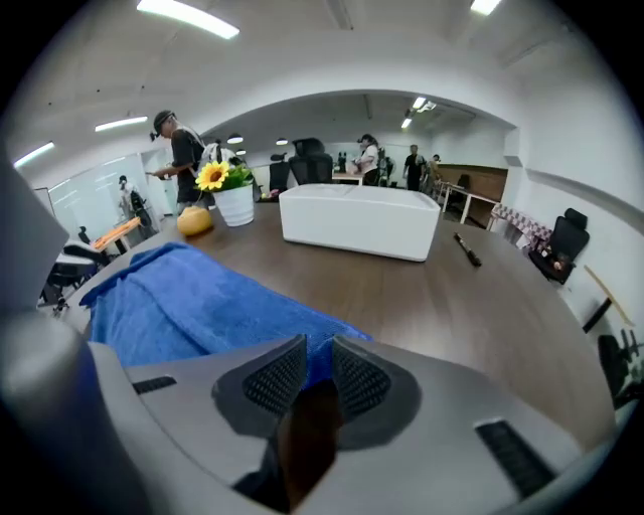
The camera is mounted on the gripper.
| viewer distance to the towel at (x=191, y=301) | 15 centimetres. |
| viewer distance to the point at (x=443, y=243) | 27 centimetres. |
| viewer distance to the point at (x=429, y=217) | 18 centimetres. |
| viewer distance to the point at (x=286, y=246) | 27 centimetres. |
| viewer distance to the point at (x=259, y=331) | 12 centimetres. |
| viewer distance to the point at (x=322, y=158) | 118 centimetres. |
